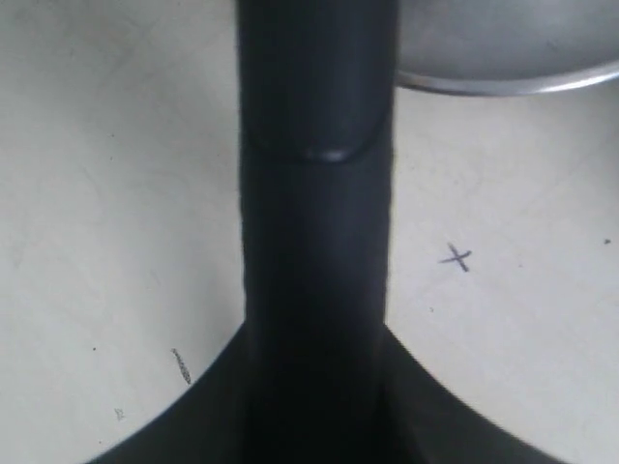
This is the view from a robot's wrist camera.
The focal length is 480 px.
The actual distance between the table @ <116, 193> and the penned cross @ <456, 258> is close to 120 mm.
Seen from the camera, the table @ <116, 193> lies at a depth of 174 mm.
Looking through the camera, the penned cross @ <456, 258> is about 147 mm away.
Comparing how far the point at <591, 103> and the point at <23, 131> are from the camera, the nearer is the point at <591, 103>.
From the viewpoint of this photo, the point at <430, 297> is 149 mm away.
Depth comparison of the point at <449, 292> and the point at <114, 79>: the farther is the point at <114, 79>.
